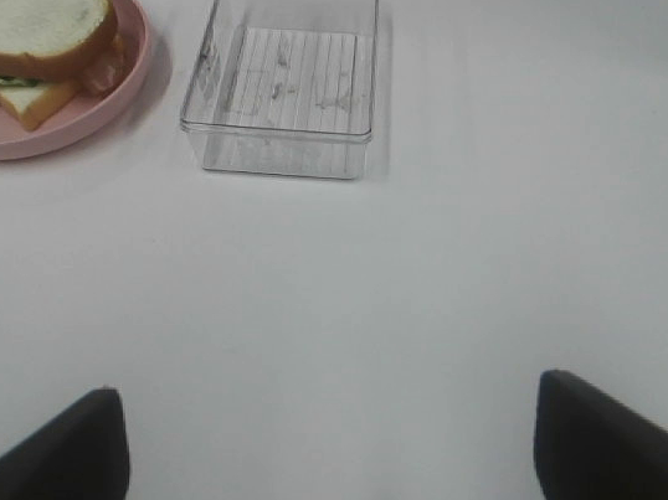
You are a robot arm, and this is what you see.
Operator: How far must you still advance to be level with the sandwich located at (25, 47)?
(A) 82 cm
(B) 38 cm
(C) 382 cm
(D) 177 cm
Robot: B
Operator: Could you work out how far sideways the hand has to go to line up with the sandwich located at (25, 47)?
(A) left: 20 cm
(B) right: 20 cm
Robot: A
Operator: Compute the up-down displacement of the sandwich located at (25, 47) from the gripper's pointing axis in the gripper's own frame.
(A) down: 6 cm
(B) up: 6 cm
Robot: B
